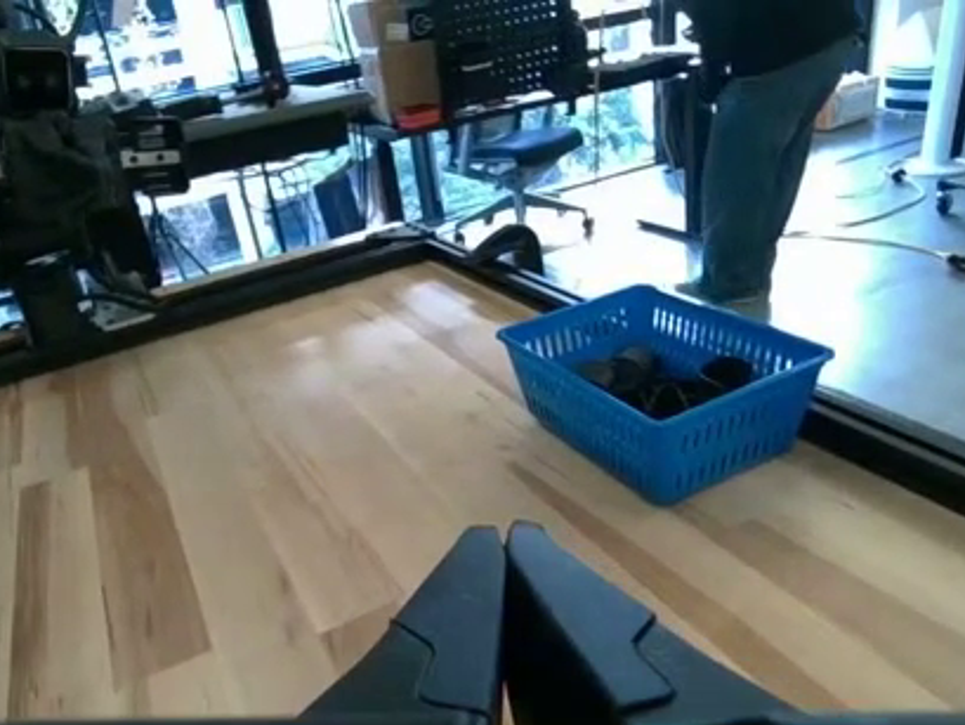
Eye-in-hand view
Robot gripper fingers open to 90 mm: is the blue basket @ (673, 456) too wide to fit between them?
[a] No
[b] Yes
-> [b]
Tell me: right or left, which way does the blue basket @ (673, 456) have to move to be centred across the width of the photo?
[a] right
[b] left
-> [b]
